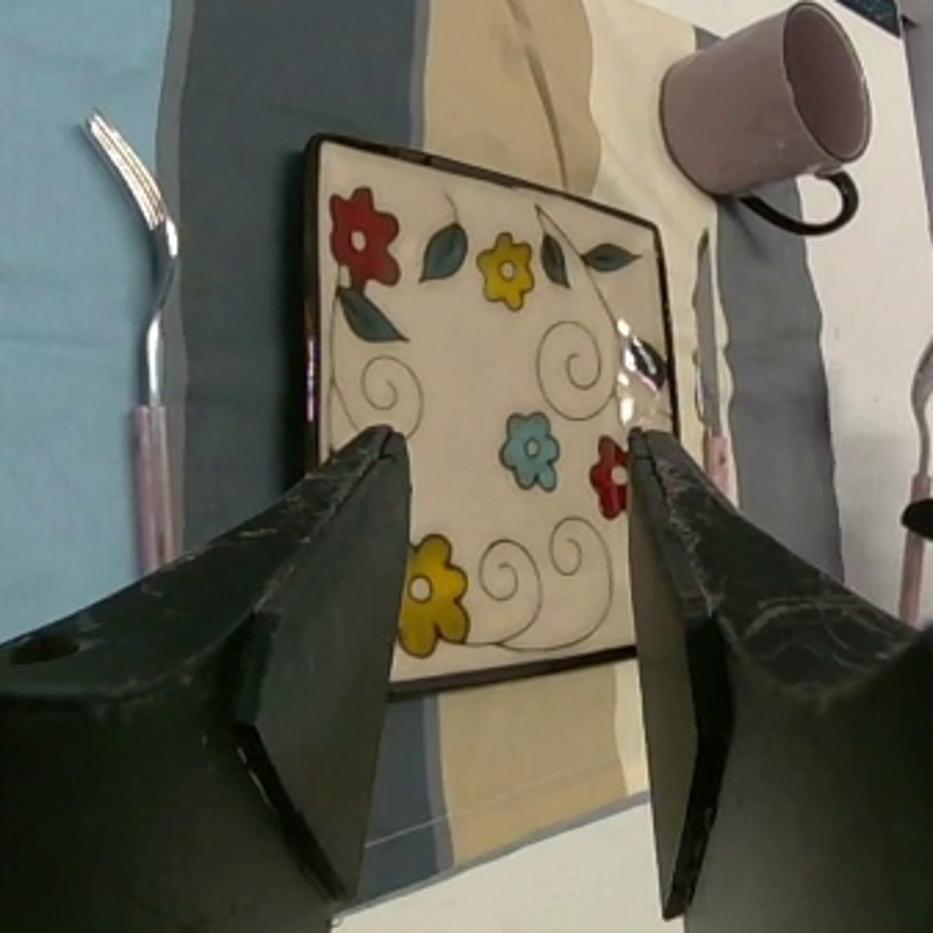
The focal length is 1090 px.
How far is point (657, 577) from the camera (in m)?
0.105
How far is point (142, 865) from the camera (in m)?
0.061
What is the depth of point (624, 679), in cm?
50.9
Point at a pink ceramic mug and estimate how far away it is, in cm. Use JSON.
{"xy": [771, 106], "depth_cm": 55.8}
